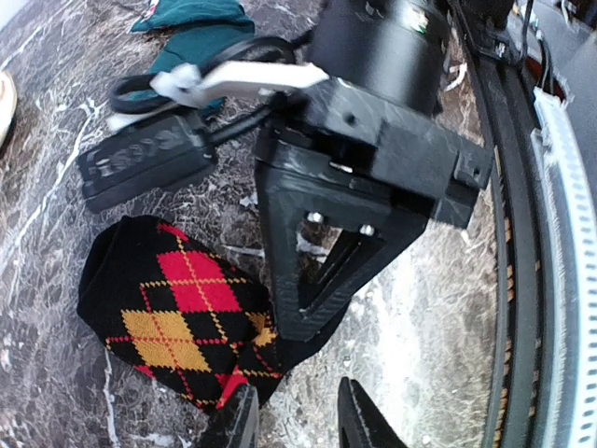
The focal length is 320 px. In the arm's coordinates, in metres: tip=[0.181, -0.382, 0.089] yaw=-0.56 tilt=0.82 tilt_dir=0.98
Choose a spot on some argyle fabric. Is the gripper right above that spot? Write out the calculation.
Argyle fabric: at (164, 302)
Where the gripper would land: (292, 376)
Error right in the picture ≈ -0.072 m
Error up in the picture ≈ 0.039 m
Picture right, in the arm's axes = (cos(yaw), sin(yaw)) = (cos(-0.56), sin(-0.56)) = (0.847, -0.531)
Picture up, in the arm's axes = (-sin(yaw), cos(yaw)) = (0.531, 0.847)
Move = error right × picture right + error up × picture up = -0.072 × (0.847, -0.531) + 0.039 × (0.531, 0.847) = (-0.040, 0.071) m
Target = tip + move = (0.181, -0.382) + (-0.040, 0.071) = (0.141, -0.311) m
Distance to move = √((-0.040)² + 0.071²) = 0.081 m
Lined up (within 0.02 m)? 0.081 ≥ 0.02, so no
